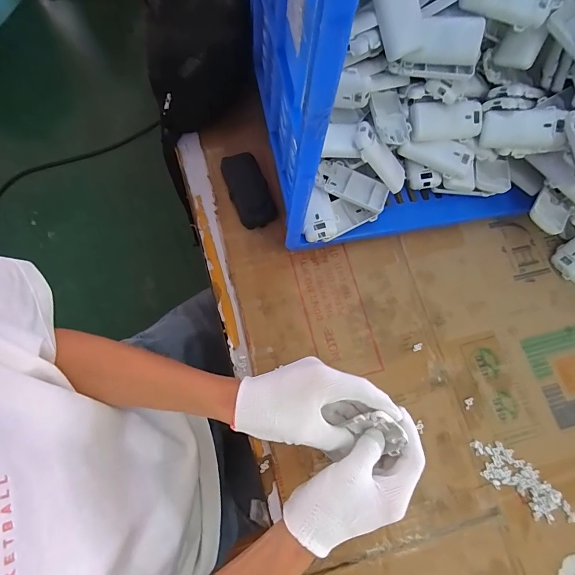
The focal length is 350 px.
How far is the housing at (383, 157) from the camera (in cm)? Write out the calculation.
Opposite edges: (356, 130), (402, 187)
True size ≈ 9.2 cm
Apparent size = sqrt((402 - 356)^2 + (187 - 130)^2) = 73 px
Depth = focal length * true size / apparent size = 350 * 9.2 / 73 = 44.1 cm
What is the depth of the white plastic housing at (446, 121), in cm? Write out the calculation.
Opposite edges: (410, 122), (482, 118)
True size ≈ 9.2 cm
Apparent size = sqrt((482 - 410)^2 + (122 - 118)^2) = 72 px
Depth = focal length * true size / apparent size = 350 * 9.2 / 72 = 44.7 cm
